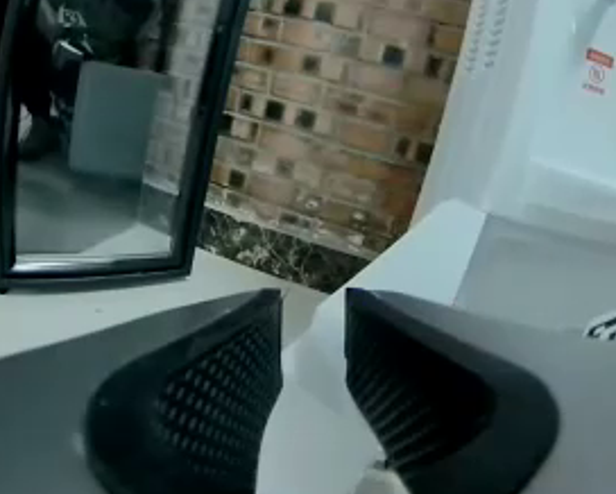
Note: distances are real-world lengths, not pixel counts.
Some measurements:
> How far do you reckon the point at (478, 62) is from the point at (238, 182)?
58.4 cm
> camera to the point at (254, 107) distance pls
71.1 cm
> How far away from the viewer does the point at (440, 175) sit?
46.8 cm
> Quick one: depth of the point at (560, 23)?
21.7 cm
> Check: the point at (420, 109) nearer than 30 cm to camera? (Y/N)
N
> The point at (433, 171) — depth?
51.1 cm
